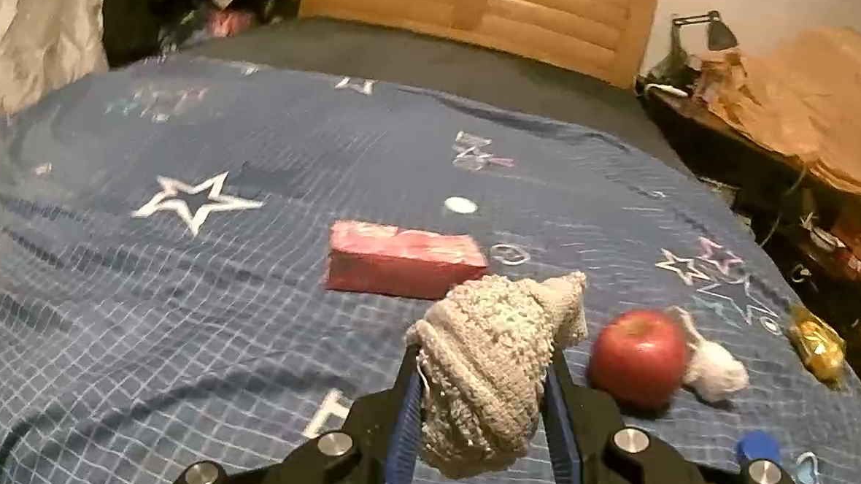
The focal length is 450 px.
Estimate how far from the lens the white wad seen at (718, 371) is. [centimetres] Approximately 33.1 centimetres
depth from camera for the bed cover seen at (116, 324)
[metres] Approximately 0.243 metres
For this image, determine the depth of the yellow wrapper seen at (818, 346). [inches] Approximately 15.6 inches
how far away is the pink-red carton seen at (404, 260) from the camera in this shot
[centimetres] Approximately 35.8 centimetres
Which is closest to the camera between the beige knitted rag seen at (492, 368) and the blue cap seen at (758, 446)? The beige knitted rag
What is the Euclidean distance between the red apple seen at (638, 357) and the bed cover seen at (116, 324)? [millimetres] Approximately 387 millimetres
